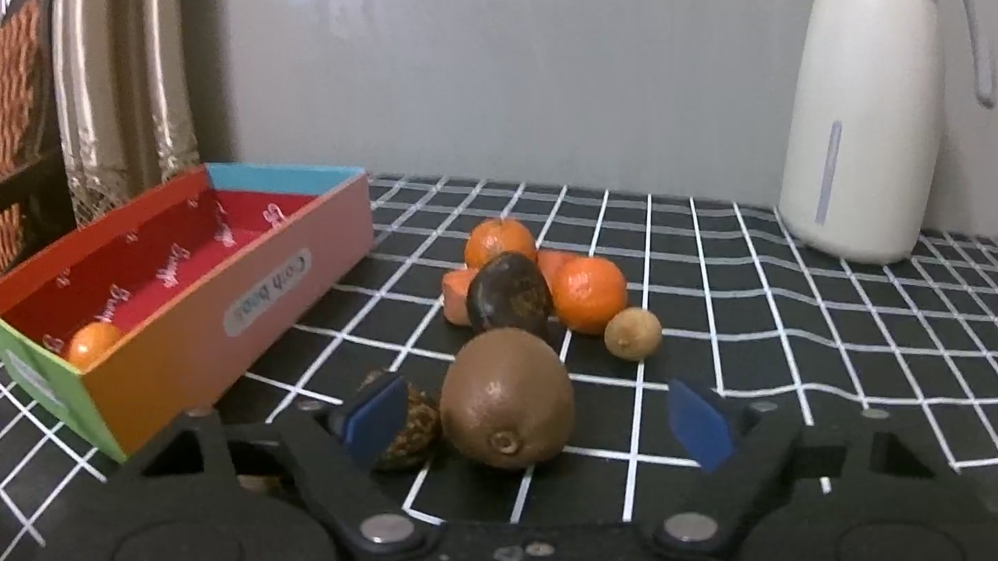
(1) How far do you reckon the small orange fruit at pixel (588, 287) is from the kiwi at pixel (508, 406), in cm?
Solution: The estimated distance from the kiwi at pixel (508, 406) to the small orange fruit at pixel (588, 287) is 9.7 centimetres.
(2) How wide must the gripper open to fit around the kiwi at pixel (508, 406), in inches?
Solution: The real width of the kiwi at pixel (508, 406) is roughly 1.9 inches.
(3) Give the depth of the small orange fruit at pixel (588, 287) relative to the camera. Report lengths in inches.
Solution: The range from the camera to the small orange fruit at pixel (588, 287) is 9.8 inches.
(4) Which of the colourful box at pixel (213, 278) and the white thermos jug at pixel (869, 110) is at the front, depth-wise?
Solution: Depth-wise, of the colourful box at pixel (213, 278) and the white thermos jug at pixel (869, 110), the nearer is the colourful box.
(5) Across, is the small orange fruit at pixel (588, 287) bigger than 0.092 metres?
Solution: no
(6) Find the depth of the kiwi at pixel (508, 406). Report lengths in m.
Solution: The kiwi at pixel (508, 406) lies at roughly 0.164 metres from the camera.
